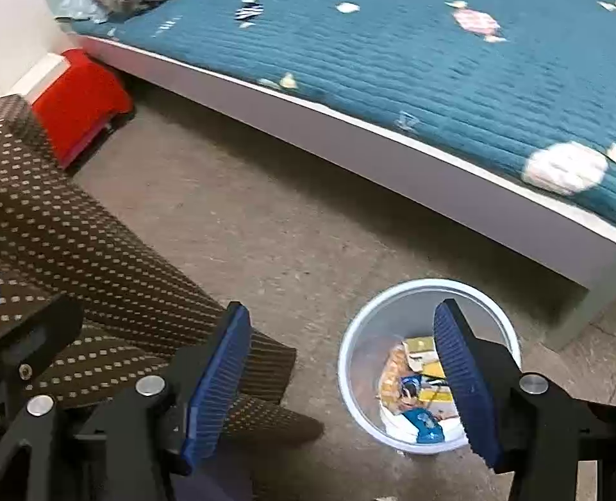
Query: Can you tell how far the spot at pixel (270, 487) is from the camera?
Result: About 70.6 cm.
Query: What's the length of the vector from the spot at pixel (414, 212) to the spot at pixel (156, 54)?
Result: About 74.8 cm.
Query: Estimate the camera's range to the spot at pixel (45, 360).
Result: About 10.6 cm.
